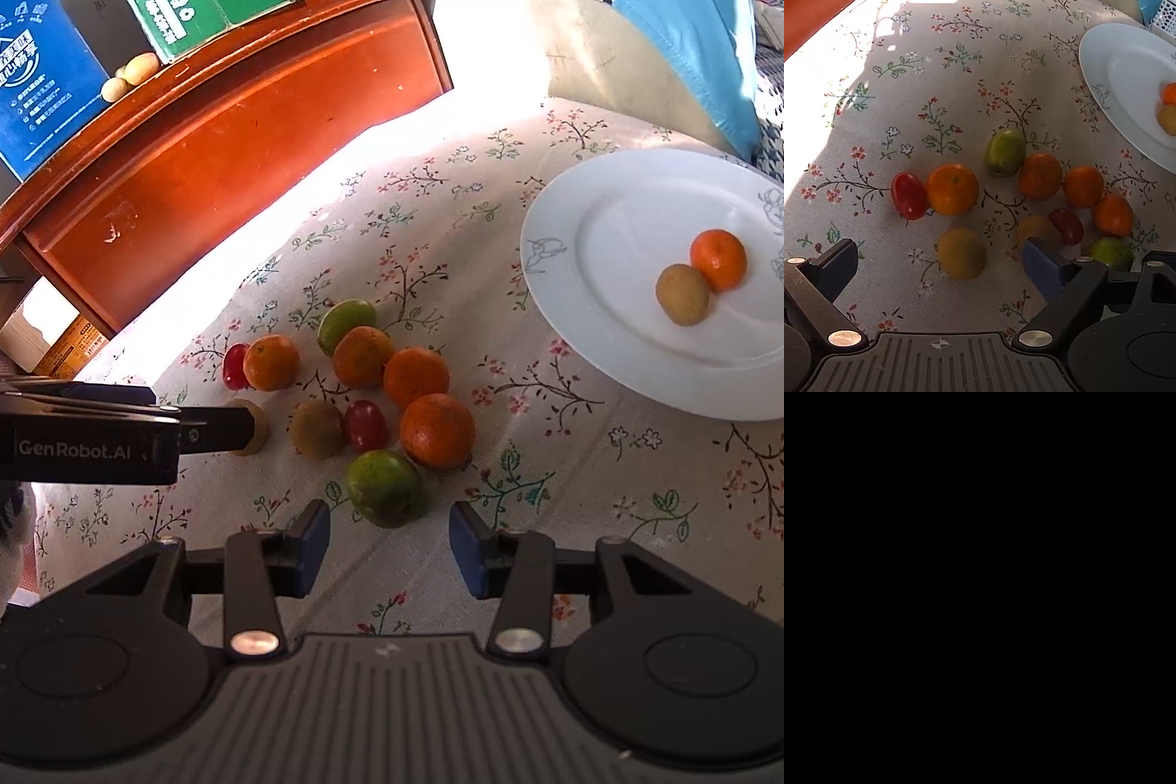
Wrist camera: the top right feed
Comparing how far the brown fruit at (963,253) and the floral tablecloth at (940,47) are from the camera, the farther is the floral tablecloth.
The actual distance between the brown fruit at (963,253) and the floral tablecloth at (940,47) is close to 19.6 cm.
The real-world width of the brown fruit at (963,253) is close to 2.8 cm.
